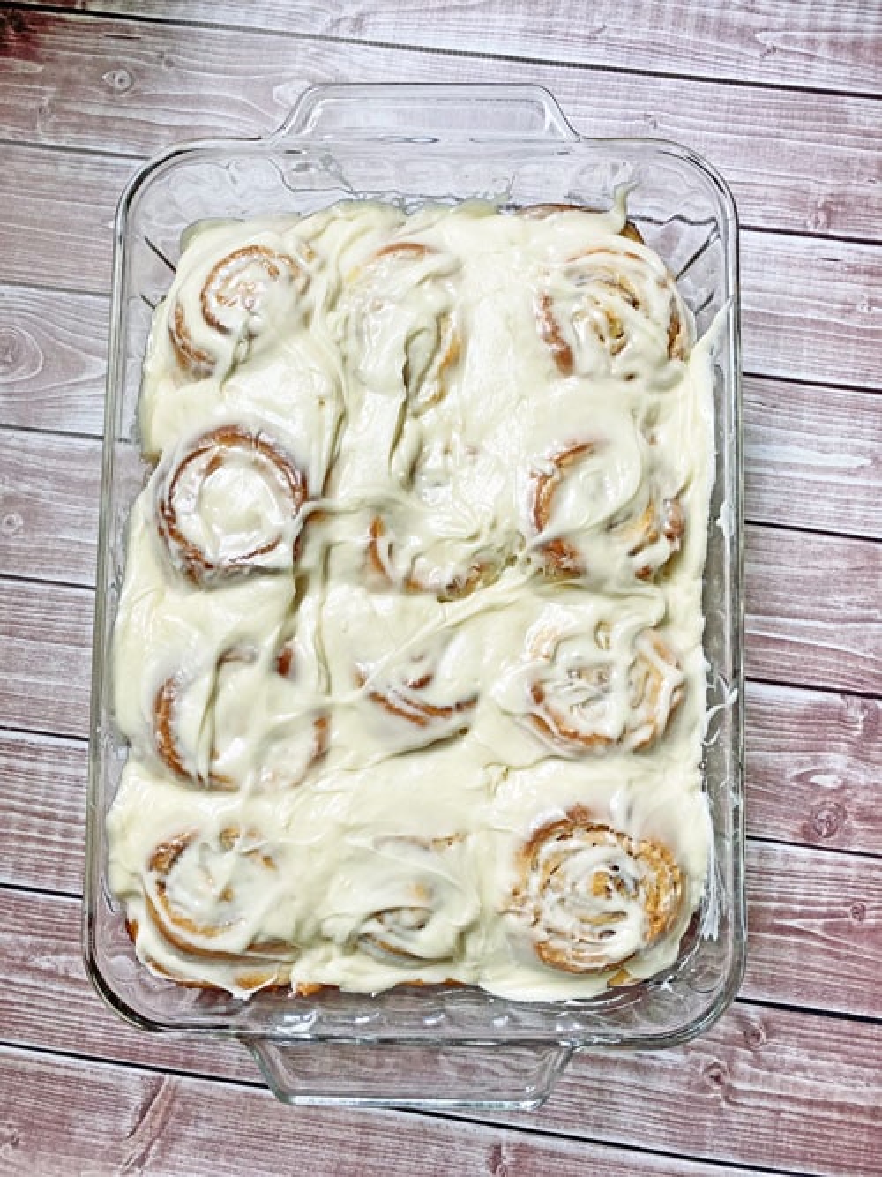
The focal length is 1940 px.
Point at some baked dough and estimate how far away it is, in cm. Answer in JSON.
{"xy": [418, 604], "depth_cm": 70.5}
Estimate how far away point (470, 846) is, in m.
0.70
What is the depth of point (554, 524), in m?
0.70
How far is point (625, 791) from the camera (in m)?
0.70
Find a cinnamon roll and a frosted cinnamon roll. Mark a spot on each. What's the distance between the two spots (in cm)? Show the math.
Cinnamon roll: pixel (406, 320), depth ≈ 70.3 cm
Frosted cinnamon roll: pixel (595, 893), depth ≈ 68.9 cm
Difference across the image ≈ 21.6 cm
Depth difference = 70.3 − 68.9 = 1.4 cm
Straight-line distance = √(difference across the image² + depth difference²) = √(21.6² + 1.4²) = 21.6 cm
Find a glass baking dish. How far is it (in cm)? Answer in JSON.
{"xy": [706, 276], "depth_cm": 74.6}
